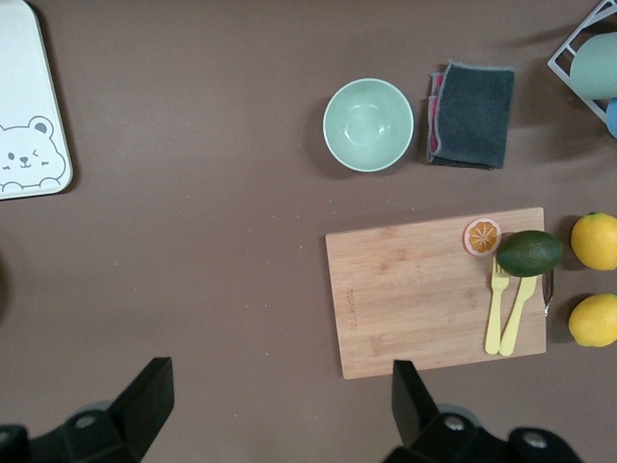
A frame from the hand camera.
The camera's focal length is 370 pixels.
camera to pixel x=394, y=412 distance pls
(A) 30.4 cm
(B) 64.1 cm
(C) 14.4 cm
C
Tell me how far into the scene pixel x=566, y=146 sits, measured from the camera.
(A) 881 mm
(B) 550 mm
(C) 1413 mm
B
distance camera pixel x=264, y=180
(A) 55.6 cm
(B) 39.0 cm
A
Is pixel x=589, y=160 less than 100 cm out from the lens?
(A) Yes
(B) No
A
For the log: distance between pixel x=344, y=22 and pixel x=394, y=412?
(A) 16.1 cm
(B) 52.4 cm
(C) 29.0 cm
B
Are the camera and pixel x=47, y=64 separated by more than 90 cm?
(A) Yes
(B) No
B
